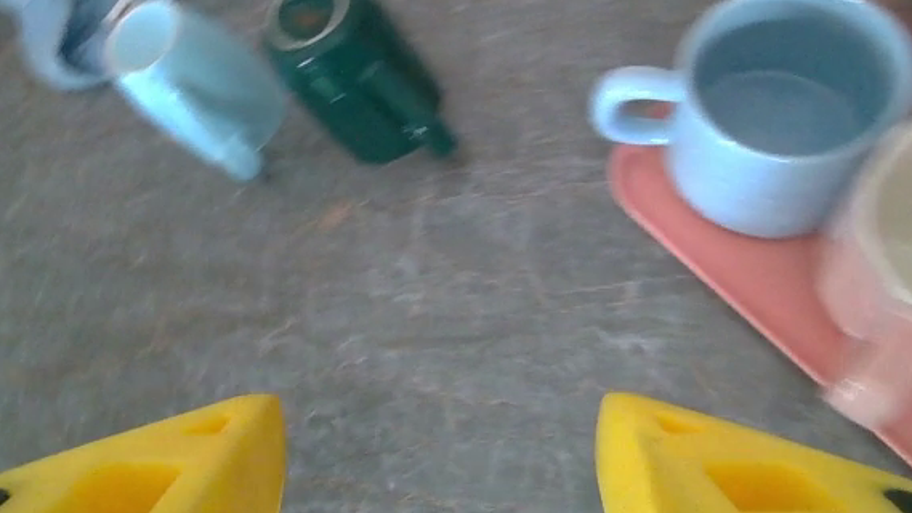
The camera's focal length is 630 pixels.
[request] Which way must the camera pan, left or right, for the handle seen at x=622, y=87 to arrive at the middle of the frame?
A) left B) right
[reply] B) right
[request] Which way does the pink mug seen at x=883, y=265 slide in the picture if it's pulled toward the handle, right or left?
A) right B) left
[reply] B) left
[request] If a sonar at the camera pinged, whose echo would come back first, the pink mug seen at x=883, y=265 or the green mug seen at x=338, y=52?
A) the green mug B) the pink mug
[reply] B) the pink mug
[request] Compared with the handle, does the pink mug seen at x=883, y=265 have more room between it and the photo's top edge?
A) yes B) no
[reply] A) yes
